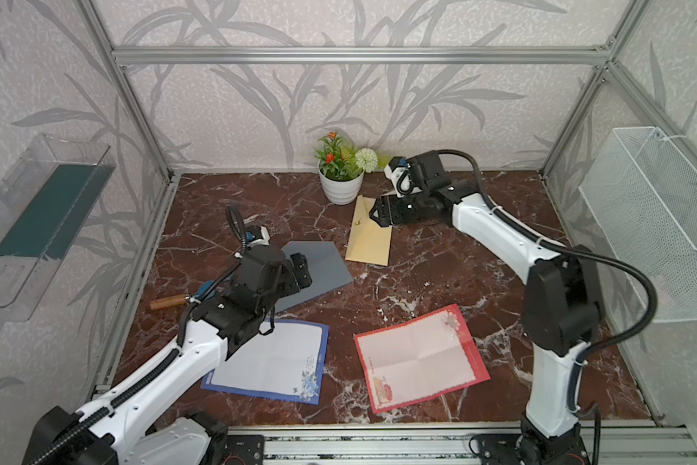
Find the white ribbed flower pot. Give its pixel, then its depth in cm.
(347, 192), 109.6 cm
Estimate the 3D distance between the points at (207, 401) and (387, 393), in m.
0.37
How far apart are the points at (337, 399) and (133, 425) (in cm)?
47.3
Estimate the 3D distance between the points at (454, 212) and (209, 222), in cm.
71.0
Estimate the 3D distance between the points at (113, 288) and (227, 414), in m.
0.45
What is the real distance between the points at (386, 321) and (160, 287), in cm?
55.5
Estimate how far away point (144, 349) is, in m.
0.89
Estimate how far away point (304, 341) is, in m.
0.89
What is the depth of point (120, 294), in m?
1.03
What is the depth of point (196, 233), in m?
1.09
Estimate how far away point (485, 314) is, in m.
0.94
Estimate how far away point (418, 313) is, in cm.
94.0
